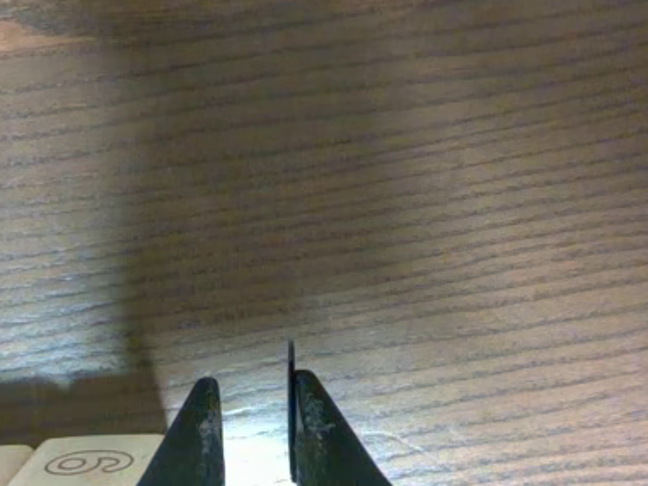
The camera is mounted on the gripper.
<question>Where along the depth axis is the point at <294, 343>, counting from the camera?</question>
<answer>13.3 cm</answer>
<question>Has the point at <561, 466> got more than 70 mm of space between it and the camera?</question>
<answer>Yes</answer>
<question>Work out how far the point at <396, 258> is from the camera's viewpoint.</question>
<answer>13.7 cm</answer>
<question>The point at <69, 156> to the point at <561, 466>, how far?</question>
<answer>14.1 cm</answer>
